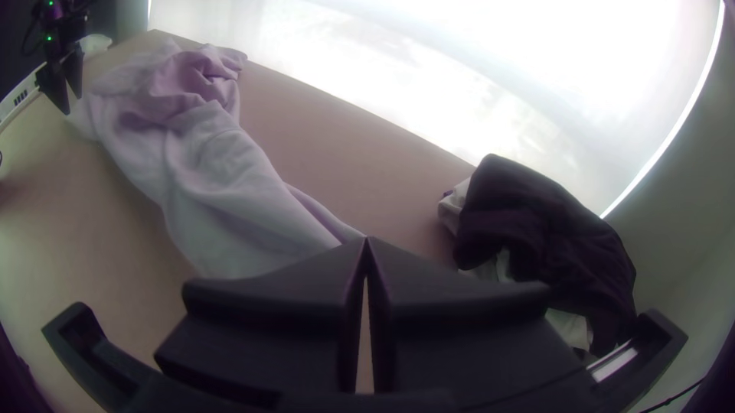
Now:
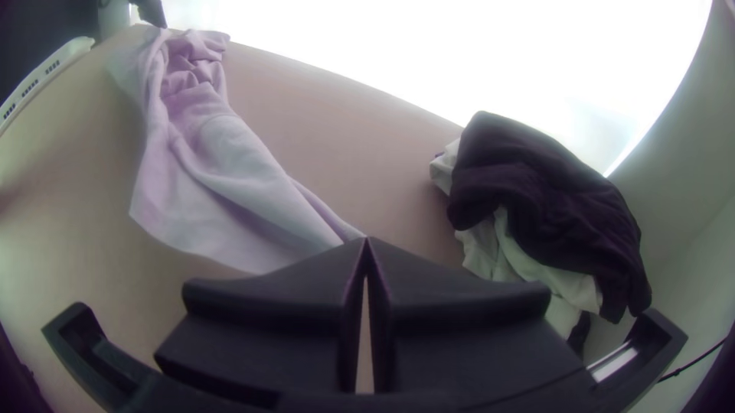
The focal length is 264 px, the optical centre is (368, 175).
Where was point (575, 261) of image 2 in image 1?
[569, 303]
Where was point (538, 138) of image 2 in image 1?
[544, 183]
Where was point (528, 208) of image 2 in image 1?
[529, 253]
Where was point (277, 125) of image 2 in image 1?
[293, 153]
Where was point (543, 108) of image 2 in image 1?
[550, 147]
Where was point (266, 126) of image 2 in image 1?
[282, 154]
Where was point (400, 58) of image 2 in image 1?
[414, 91]
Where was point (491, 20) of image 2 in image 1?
[505, 58]
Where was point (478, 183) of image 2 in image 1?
[484, 227]
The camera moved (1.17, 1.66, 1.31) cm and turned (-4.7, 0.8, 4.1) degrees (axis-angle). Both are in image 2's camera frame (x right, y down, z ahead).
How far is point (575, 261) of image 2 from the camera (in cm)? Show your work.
Match in image 1: (569, 303)
Lens distortion: too large to triangulate
Estimated depth: about 18.3 cm
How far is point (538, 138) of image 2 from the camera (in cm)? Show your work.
Match in image 1: (544, 183)
Lens distortion: too large to triangulate
Estimated depth: about 27.0 cm
